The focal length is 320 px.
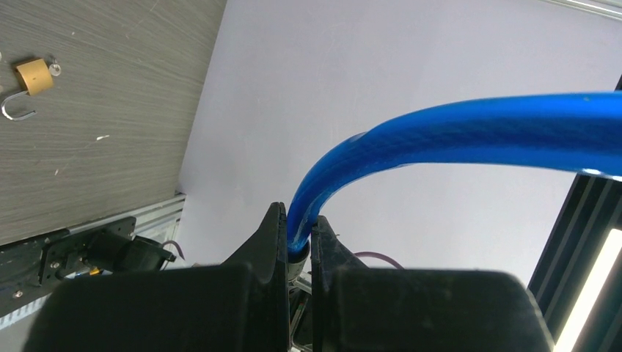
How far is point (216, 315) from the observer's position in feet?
0.12

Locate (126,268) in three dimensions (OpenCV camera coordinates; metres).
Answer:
(-0.312, 0.155, 0.531)

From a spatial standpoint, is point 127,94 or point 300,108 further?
point 300,108

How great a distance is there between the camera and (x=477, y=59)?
747 mm

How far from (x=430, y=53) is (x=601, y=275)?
1.75 metres

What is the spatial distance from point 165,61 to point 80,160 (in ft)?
0.81

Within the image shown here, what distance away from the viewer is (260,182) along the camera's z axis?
2.748 ft

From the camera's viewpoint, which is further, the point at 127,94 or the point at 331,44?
the point at 331,44

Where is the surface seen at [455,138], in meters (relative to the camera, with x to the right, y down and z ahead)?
(0.033, -0.009, 0.073)

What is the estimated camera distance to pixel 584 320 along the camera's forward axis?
1.68 m

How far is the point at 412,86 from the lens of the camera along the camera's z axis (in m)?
0.77

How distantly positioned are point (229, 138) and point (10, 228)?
1.599 feet

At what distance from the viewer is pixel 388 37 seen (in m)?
0.76

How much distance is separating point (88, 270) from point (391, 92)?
742mm

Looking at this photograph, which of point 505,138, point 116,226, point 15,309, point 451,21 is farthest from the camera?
point 451,21

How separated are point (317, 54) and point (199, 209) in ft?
1.69

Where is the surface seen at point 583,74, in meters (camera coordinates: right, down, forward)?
(0.631, -0.237, 0.726)

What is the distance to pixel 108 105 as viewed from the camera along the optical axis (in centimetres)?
51.0

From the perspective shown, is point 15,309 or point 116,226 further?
point 116,226

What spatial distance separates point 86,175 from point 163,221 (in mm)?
312

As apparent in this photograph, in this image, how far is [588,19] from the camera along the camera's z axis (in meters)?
0.71

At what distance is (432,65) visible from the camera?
76.0 centimetres

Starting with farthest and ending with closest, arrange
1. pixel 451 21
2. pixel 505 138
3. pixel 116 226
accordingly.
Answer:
pixel 451 21 > pixel 116 226 > pixel 505 138
